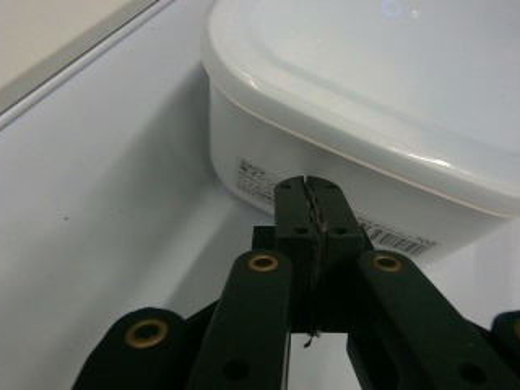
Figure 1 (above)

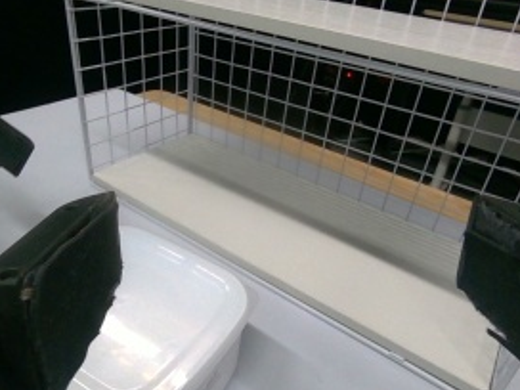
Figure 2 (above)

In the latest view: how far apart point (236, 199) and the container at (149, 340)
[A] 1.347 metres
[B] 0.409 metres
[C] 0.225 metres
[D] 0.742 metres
C
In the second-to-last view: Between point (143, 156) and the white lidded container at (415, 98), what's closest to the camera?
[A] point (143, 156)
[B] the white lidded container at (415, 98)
B
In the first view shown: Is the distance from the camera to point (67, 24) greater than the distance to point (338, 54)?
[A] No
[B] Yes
B
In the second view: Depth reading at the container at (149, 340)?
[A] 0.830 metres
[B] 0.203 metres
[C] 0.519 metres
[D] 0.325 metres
B
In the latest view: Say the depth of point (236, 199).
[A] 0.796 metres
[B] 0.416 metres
B
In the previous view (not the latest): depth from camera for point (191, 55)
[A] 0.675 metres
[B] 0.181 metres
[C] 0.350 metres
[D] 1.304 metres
B
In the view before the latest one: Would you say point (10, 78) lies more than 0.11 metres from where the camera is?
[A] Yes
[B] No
A
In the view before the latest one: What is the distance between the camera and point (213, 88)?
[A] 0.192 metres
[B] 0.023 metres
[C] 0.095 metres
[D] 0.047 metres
C
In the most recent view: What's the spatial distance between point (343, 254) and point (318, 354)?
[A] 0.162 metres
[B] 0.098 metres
B
